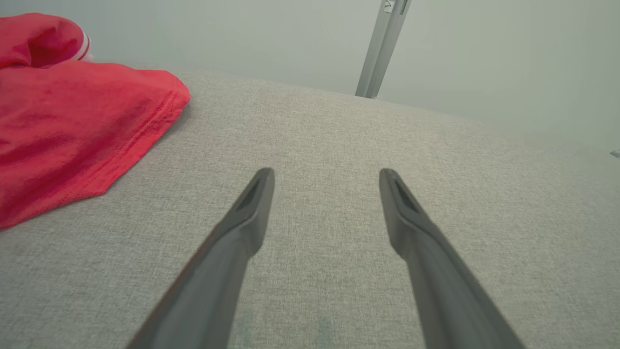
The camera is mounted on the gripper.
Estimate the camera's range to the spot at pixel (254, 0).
The spot at pixel (254, 0) sits about 52.9 centimetres away.

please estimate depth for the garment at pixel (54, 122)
Somewhere near 17.3 centimetres.

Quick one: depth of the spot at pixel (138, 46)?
It's about 57.9 centimetres away.

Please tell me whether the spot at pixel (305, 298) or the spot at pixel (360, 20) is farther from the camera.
The spot at pixel (360, 20) is deeper.

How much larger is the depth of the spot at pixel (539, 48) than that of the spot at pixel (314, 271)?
The spot at pixel (539, 48) is farther by 42.0 centimetres.

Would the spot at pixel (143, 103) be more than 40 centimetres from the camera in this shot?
no

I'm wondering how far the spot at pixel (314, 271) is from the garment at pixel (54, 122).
roughly 20.1 centimetres

